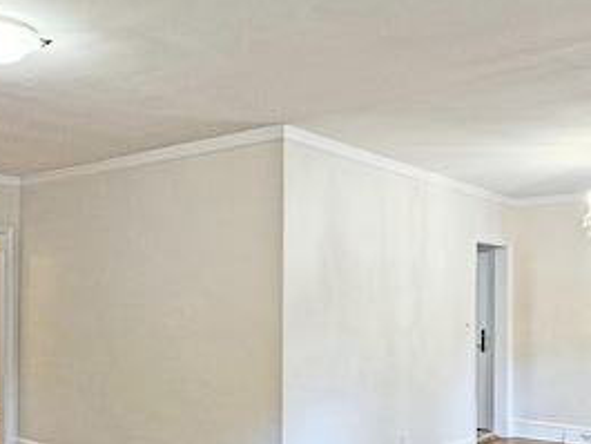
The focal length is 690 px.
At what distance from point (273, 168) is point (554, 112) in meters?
1.69

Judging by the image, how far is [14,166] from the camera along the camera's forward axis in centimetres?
581

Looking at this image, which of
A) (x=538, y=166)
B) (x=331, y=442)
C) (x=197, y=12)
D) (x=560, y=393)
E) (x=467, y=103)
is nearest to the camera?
(x=197, y=12)

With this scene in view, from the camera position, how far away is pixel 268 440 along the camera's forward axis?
4.31m

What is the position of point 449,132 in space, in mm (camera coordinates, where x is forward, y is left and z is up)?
(4496, -974, 548)

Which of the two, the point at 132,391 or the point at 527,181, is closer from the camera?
the point at 132,391

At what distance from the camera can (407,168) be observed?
559 centimetres

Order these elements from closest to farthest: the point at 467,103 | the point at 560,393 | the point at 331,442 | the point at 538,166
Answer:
the point at 467,103
the point at 331,442
the point at 538,166
the point at 560,393

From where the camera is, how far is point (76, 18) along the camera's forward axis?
2.75m

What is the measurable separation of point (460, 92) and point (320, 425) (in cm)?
230

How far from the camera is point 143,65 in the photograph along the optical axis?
10.8 ft

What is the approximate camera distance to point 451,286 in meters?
6.20

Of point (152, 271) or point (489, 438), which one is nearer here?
point (152, 271)

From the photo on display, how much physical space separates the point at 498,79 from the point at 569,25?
0.67 metres

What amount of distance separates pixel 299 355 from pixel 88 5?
2.55 m

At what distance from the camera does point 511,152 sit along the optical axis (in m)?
5.10

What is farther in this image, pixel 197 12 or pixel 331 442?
pixel 331 442

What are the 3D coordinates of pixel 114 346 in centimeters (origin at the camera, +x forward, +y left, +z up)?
(537, 142, -99)

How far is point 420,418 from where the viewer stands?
561 centimetres

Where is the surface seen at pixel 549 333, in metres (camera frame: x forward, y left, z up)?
(7.20, -2.65, -1.18)

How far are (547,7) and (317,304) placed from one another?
2.49 meters

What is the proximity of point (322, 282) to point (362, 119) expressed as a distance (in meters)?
1.12

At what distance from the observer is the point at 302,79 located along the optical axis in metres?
3.48
